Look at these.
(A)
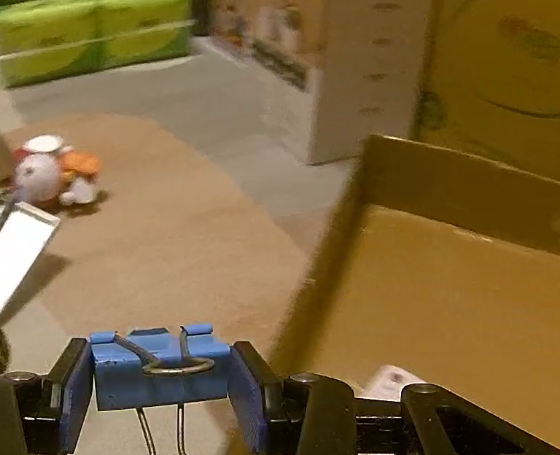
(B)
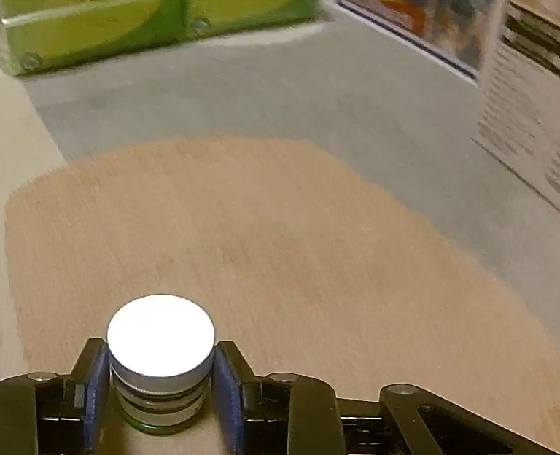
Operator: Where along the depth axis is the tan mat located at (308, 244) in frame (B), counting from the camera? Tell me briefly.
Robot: About 23.2 cm.
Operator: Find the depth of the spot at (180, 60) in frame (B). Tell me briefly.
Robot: The spot at (180, 60) in frame (B) sits about 36.1 cm away.
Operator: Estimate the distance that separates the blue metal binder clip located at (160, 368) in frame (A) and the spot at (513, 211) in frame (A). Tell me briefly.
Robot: About 36.4 cm apart.
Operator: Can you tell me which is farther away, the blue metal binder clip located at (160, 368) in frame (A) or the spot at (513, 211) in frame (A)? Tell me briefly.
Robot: The spot at (513, 211) in frame (A) is deeper.
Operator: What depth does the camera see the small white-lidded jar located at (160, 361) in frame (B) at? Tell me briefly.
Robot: The depth is 12.4 cm.
